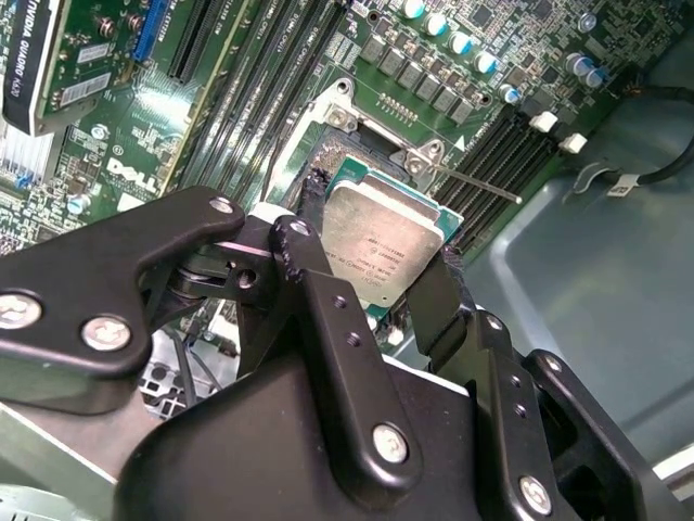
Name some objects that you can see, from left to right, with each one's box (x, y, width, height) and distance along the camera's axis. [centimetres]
- green computer motherboard: [0, 0, 694, 257]; 20.8 cm
- black cable: [162, 326, 35, 82]; 26.1 cm
- black cable: [604, 86, 90, 100]; 18.5 cm

